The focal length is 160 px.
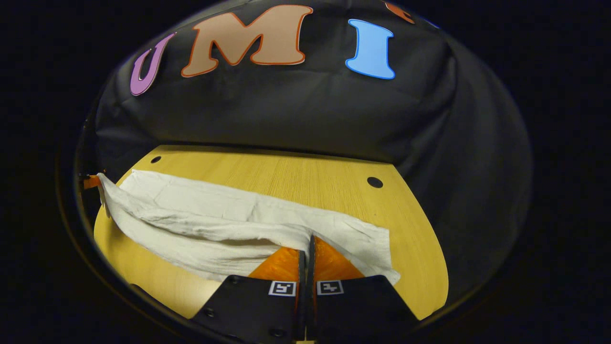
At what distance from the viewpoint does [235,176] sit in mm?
424

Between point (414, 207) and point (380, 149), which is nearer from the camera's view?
point (414, 207)

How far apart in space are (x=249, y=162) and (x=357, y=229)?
1.302ft

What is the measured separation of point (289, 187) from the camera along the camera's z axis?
407 millimetres

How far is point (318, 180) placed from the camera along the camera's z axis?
0.443 m

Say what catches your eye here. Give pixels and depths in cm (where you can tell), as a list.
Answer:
- table [296,172]: 46.8 cm
- trousers [215,215]

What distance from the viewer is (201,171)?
420 millimetres

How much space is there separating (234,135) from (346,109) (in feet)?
1.227

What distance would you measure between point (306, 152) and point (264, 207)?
30.0cm

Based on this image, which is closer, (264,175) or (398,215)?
(398,215)

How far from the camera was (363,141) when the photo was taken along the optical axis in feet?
1.591

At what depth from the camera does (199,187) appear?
1.113 feet

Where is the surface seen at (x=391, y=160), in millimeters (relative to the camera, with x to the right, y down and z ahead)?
(343, -71, 549)

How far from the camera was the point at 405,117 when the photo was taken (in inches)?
16.54

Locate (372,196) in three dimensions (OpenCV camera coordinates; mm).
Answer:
(185, 64, 396)

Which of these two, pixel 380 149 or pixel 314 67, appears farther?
pixel 380 149

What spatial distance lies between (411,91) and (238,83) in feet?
1.828

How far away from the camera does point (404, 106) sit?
392 millimetres
